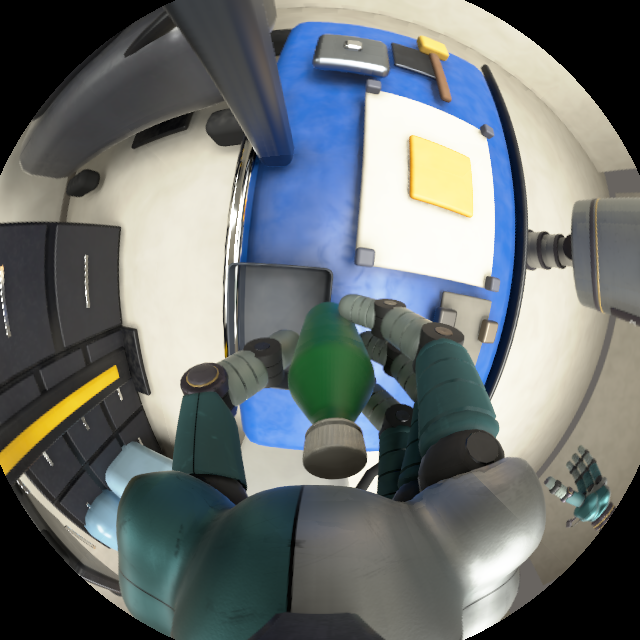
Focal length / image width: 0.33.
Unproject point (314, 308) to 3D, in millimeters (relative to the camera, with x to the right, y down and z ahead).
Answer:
(-6, -12, 220)

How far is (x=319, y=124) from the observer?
25.1 centimetres

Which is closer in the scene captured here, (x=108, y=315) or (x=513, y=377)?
(x=108, y=315)

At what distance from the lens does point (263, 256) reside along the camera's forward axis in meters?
0.311

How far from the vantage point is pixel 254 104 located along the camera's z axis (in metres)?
0.113

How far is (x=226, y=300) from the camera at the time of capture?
28.7 cm

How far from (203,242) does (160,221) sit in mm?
383

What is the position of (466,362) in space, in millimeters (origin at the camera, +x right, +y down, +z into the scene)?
(68, 20, 81)

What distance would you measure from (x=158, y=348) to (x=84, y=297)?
636mm

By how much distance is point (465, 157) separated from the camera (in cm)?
21.9

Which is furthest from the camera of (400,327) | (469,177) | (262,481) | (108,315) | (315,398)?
(108,315)

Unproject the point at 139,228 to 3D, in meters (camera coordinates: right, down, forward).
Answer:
(-1.179, -0.597, 0.933)

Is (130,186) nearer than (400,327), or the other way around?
(400,327)

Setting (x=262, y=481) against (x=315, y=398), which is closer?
(x=315, y=398)

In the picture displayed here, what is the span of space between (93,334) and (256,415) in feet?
4.467

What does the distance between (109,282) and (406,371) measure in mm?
1669

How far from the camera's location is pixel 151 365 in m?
1.172

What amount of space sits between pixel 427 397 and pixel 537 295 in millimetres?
2025

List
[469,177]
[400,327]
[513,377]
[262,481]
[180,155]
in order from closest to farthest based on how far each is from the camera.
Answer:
[400,327], [469,177], [262,481], [180,155], [513,377]

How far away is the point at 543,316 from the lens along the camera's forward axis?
111.8 cm

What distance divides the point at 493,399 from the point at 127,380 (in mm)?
2953

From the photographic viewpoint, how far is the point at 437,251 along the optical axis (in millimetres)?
276

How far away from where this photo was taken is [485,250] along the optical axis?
27.4 centimetres
